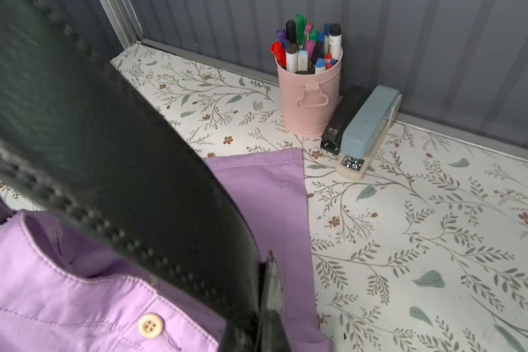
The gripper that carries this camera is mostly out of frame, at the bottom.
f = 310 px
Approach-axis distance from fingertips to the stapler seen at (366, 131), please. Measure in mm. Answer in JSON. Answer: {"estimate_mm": 311}
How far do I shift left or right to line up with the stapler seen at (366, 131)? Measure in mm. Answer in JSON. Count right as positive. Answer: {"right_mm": 137}
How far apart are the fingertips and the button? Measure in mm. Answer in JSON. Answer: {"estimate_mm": 136}
